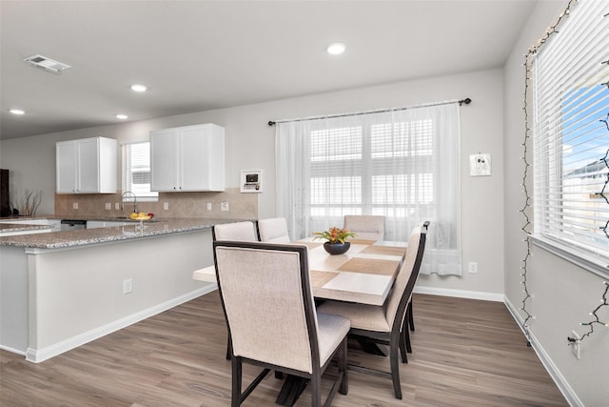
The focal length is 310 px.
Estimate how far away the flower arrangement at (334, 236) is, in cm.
220.3
